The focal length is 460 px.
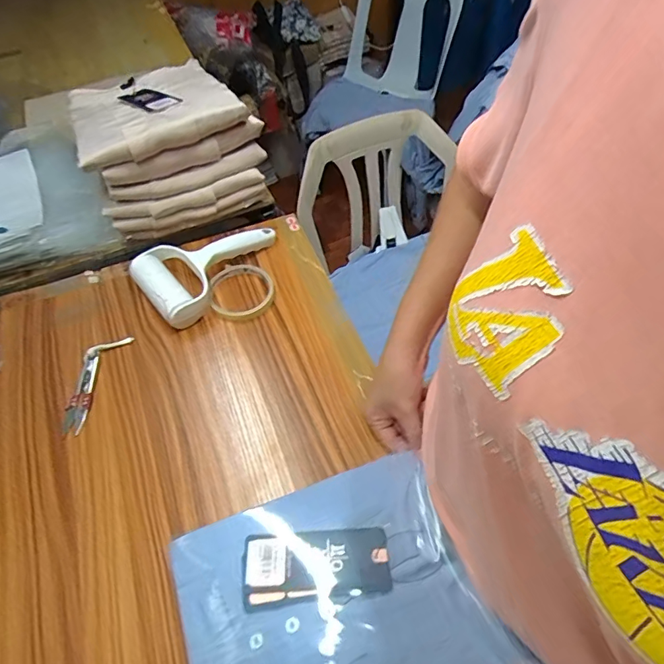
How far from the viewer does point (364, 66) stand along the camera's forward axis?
6.554 feet

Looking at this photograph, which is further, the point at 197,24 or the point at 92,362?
the point at 197,24

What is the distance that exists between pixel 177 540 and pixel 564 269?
1.262 feet

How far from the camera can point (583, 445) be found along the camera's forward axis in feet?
0.599

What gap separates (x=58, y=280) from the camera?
0.629 meters

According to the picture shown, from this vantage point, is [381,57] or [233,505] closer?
[233,505]

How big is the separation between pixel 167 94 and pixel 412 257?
703 mm

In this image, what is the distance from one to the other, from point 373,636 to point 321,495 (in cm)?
11.6

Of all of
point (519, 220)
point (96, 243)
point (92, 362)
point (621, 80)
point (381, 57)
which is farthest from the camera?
point (381, 57)

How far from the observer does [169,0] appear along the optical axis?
60.04 inches

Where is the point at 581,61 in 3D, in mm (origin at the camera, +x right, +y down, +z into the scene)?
(99, -107, 182)

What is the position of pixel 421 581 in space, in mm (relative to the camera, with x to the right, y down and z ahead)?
(73, 204, 376)

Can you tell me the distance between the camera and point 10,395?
526mm

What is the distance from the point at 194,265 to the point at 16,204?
0.999 feet

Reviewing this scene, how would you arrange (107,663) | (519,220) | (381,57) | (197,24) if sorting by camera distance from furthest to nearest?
1. (381,57)
2. (197,24)
3. (107,663)
4. (519,220)

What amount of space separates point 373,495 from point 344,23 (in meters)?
2.210

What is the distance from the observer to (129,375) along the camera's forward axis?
539mm

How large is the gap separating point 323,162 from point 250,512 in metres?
0.801

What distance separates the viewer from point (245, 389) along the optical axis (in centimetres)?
52.5

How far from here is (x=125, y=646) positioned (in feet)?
1.267

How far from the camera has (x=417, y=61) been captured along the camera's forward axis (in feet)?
5.924

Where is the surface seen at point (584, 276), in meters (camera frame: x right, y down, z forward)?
(0.100, -0.022, 0.182)

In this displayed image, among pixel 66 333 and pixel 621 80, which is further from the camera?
pixel 66 333
